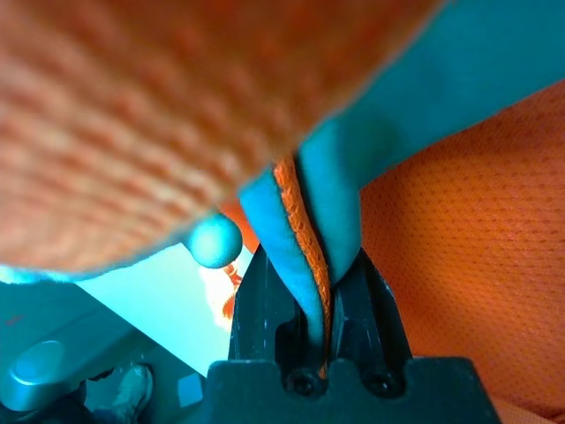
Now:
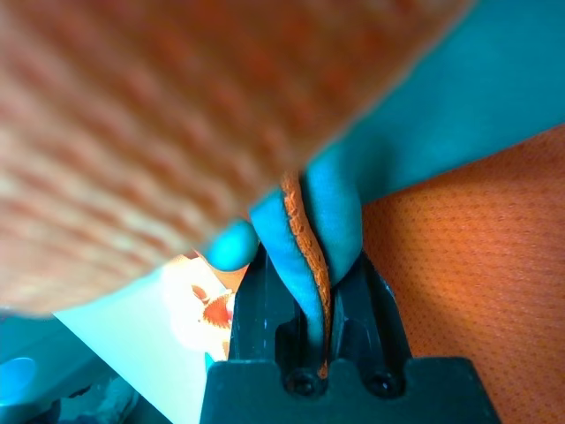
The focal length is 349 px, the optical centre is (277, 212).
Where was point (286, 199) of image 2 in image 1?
moved
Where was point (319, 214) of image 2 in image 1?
moved
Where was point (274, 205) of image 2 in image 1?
moved
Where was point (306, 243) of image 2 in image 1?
moved
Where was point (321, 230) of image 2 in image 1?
moved
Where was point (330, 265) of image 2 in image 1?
on the gripper
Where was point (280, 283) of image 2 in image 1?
on the gripper
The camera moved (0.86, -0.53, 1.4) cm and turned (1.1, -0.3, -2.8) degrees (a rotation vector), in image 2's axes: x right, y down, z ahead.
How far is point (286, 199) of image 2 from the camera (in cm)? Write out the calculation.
Match in image 1: it moved, so can't triangulate
Depth by eye ≈ 7.3 cm
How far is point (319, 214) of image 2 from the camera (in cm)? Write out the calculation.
Match in image 1: it moved, so can't triangulate
Depth by eye ≈ 7.9 cm
